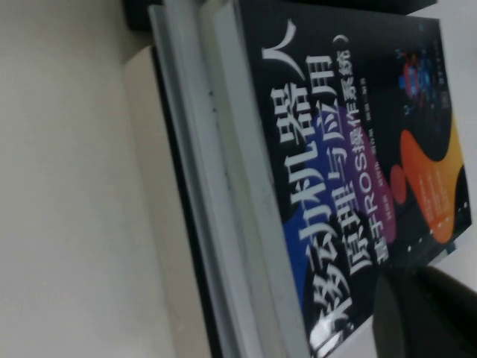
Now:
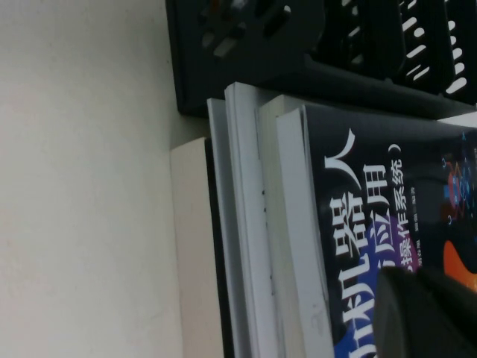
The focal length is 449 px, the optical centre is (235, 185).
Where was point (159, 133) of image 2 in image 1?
[109, 49]
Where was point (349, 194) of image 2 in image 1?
[292, 84]
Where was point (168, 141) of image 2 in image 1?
[119, 56]
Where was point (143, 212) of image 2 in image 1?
[101, 127]
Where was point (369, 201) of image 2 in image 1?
[314, 91]
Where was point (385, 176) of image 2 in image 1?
[331, 67]
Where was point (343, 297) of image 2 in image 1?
[291, 180]
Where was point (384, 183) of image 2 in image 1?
[331, 74]
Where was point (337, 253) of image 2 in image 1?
[282, 140]
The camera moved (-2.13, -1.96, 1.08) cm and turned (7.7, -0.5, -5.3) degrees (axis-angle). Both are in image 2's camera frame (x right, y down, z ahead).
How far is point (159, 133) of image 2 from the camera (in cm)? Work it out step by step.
Match in image 1: (109, 49)
Lens distortion: small
With the camera's turn undone = (109, 49) rotated by (-7.7, 0.5, 5.3) degrees = (127, 102)
Parallax in x = 127 - 159 = -32 px
Pixels from centre = 127 - 235 = -108 px
Depth = (focal length × move right - pixels from centre × move ahead) / parallax = (449 × (-2.13) - (-108) × 1.08) / (-32) = (-956.37 - (-116.64)) / (-32) = -839.73 / (-32) = 26.2 cm
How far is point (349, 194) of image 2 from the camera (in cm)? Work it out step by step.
Match in image 1: (292, 84)
Lens distortion: small
With the camera's turn undone = (292, 84) rotated by (-7.7, 0.5, 5.3) degrees = (301, 151)
Parallax in x = 301 - 349 = -48 px
Pixels from centre = 301 - 235 = 66 px
Depth = (focal length × move right - pixels from centre × move ahead) / parallax = (449 × (-2.13) - 66 × 1.08) / (-48) = (-956.37 - 71.28) / (-48) = -1027.65 / (-48) = 21.4 cm
